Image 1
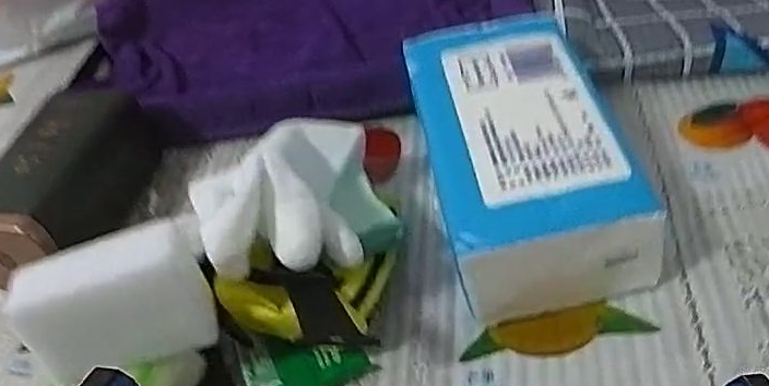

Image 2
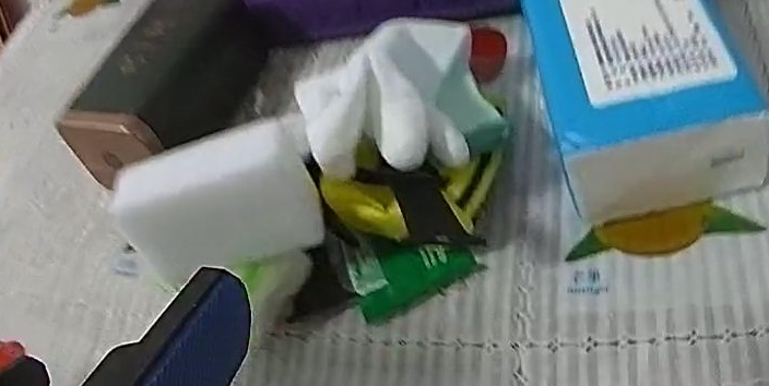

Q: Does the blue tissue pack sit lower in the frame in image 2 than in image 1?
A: no
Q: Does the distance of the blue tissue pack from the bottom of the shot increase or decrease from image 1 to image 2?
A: increase
